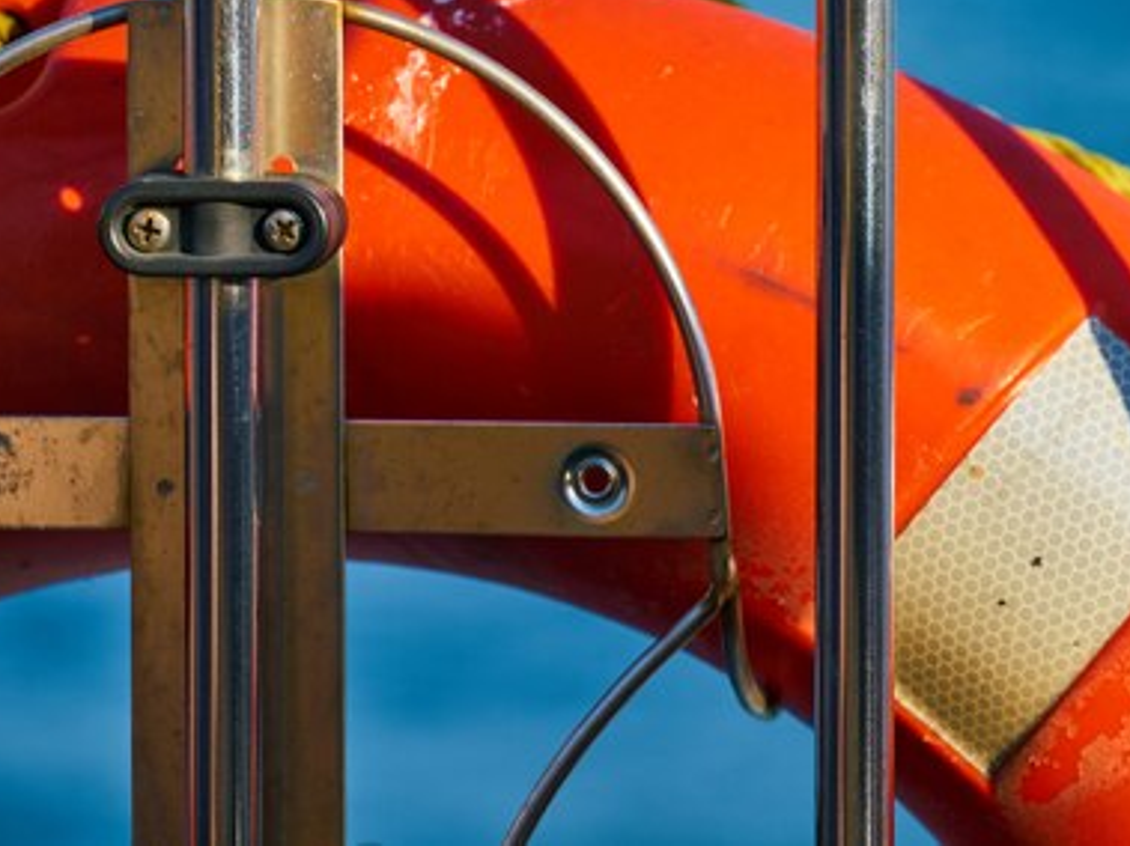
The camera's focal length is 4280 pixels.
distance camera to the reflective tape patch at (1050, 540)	1.073 metres
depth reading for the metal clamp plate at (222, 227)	0.970 metres
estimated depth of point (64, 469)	1.005 metres
